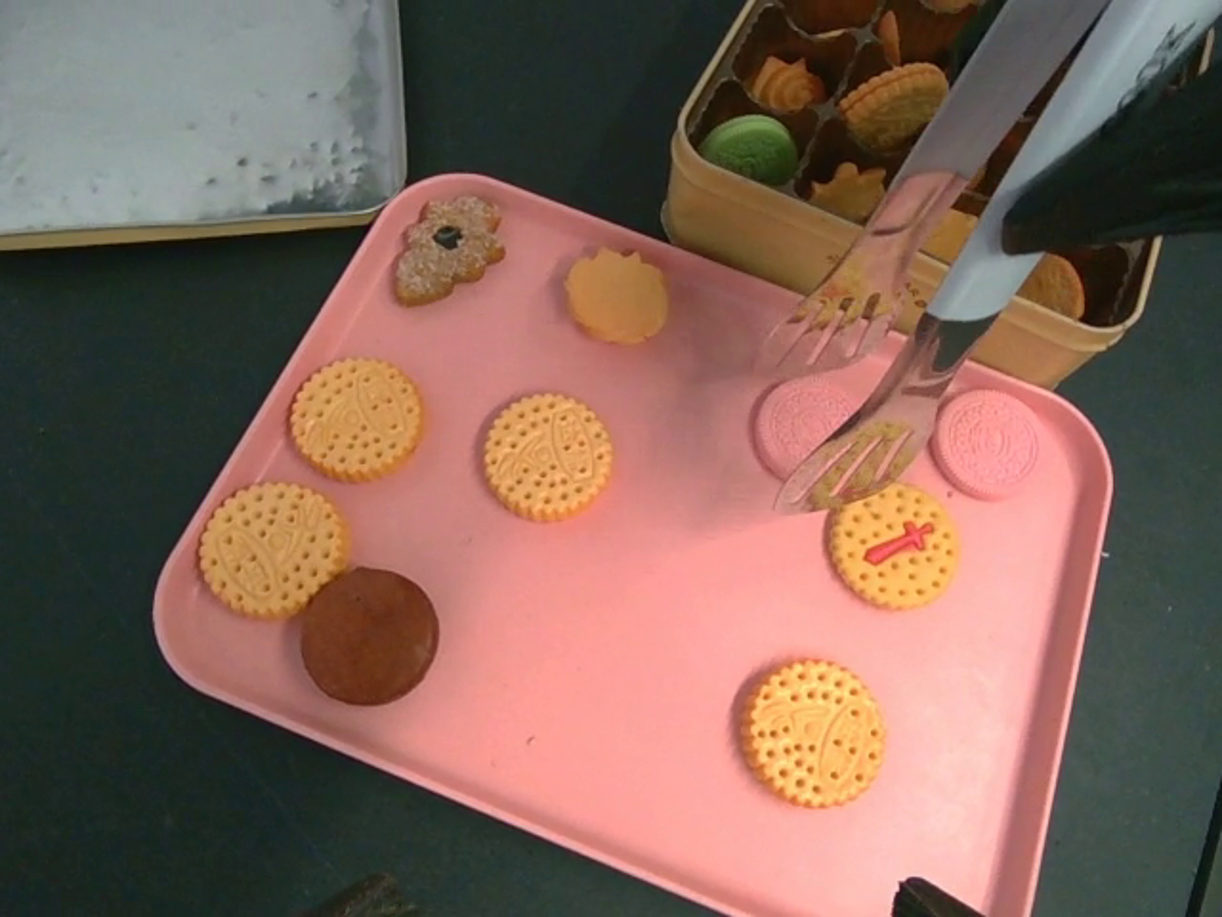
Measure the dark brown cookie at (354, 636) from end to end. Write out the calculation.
Real size ≈ 4.3 cm
Edges: (302, 636), (438, 636)
Size in the image = 438 − 302 = 136 px
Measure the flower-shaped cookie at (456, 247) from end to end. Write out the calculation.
Real size ≈ 3.9 cm
Edges: (401, 257), (499, 240)
Size in the image = √((499 − 401)² + (257 − 240)²) = 99 px
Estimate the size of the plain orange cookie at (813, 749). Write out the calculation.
Real size ≈ 4.6 cm
Edges: (813, 661), (813, 807)
Size in the image = 807 − 661 = 146 px
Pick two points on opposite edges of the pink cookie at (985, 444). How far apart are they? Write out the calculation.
Real size ≈ 4.4 cm
Edges: (985, 390), (985, 499)
Size in the image = 499 − 390 = 109 px
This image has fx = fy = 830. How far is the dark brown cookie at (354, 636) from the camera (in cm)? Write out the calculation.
Distance from the camera = focal length × real size / size in the image = 830 × 4.3 / 136 = 26.2 cm
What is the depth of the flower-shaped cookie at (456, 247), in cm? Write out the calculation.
Distance from the camera = focal length × real size / size in the image = 830 × 3.9 / 99 = 32.7 cm
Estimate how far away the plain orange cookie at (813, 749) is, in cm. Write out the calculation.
Distance from the camera = focal length × real size / size in the image = 830 × 4.6 / 146 = 26.2 cm
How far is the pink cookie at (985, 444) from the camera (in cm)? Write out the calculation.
Distance from the camera = focal length × real size / size in the image = 830 × 4.4 / 109 = 33.5 cm
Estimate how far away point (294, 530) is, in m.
0.28
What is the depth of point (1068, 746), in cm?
29.3
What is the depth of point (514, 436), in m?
0.30
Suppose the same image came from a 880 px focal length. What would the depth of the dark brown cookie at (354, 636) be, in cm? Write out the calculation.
Distance from the camera = focal length × real size / size in the image = 880 × 4.3 / 136 = 27.8 cm
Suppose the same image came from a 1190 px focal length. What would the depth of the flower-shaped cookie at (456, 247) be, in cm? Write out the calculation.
Distance from the camera = focal length × real size / size in the image = 1190 × 3.9 / 99 = 46.9 cm
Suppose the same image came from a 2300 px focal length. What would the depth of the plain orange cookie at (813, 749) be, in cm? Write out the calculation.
Distance from the camera = focal length × real size / size in the image = 2300 × 4.6 / 146 = 72.5 cm
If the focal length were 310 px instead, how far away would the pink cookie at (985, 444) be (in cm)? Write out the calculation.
Distance from the camera = focal length × real size / size in the image = 310 × 4.4 / 109 = 12.5 cm
